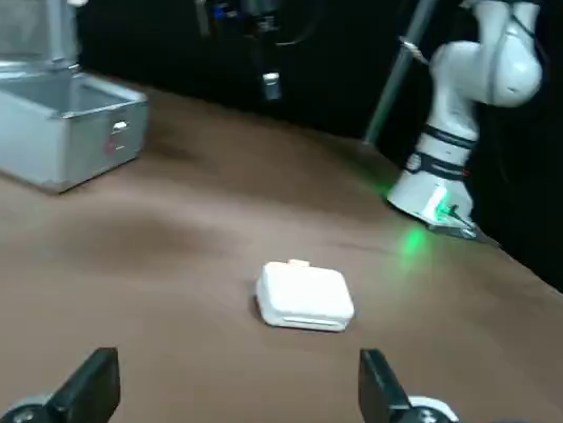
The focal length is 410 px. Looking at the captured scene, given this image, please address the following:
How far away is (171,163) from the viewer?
2.698 feet

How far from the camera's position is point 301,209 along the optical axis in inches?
32.18

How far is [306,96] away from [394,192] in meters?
0.641

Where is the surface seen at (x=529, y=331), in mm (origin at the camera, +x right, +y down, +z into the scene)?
(395, 192, 658)

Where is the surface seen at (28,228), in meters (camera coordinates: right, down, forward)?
(-0.313, 0.021, 0.488)

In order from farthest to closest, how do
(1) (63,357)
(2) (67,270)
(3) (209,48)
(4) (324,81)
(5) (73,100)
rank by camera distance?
(4) (324,81) → (3) (209,48) → (5) (73,100) → (2) (67,270) → (1) (63,357)

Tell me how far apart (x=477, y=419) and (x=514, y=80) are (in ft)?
2.036

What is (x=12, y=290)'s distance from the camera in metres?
0.392

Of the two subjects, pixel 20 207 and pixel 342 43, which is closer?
pixel 20 207

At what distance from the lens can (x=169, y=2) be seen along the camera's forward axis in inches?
51.14

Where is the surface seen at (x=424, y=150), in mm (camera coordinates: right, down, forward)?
(324, -137, 946)

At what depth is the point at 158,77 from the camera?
139.1 centimetres

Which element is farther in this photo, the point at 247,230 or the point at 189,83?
the point at 189,83

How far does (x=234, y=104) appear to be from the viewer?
4.819 feet

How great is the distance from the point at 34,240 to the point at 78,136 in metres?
0.168

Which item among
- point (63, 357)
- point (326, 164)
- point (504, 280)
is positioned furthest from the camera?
point (326, 164)

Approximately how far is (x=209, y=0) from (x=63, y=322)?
519 mm

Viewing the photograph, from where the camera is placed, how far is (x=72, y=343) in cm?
35.9

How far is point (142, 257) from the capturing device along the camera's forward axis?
0.511m

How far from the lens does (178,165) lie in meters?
0.823

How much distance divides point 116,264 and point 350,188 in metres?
0.684

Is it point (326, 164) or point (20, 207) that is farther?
point (326, 164)

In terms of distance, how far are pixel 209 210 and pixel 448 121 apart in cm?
56.7
